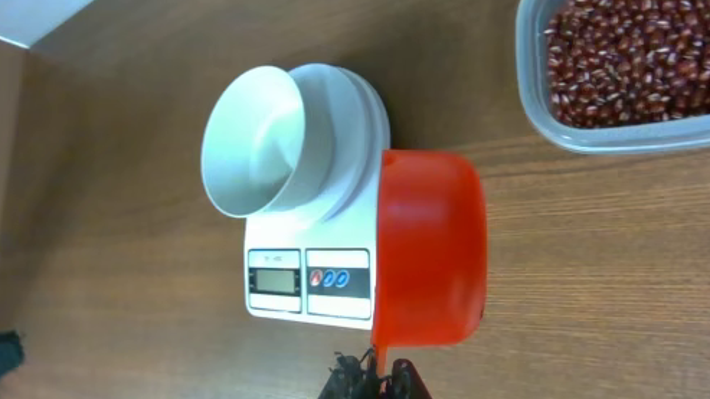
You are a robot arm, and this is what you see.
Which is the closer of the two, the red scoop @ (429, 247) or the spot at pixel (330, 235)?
red scoop @ (429, 247)
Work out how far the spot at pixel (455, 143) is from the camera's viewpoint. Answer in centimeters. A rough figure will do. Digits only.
36
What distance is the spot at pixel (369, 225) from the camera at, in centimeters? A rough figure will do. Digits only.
36
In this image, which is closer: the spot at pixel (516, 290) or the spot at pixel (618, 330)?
spot at pixel (618, 330)
